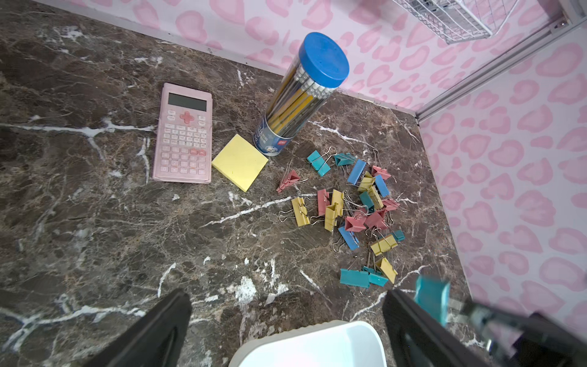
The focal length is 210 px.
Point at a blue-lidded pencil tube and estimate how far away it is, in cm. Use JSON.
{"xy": [316, 73], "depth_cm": 24.0}
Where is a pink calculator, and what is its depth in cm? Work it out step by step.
Location: (184, 131)
Endpoints: (181, 182), (187, 87)
Size in the image = √((187 - 181)² + (182 - 87)²) = 95 px
Physical size ≈ 16.3 cm
Depth = focal length × physical size / size in the image = 210 × 16.3 / 95 = 36.0 cm
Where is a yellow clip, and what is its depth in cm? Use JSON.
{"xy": [300, 210], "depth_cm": 37.4}
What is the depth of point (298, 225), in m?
0.395
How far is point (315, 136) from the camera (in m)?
0.491
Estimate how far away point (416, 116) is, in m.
0.786
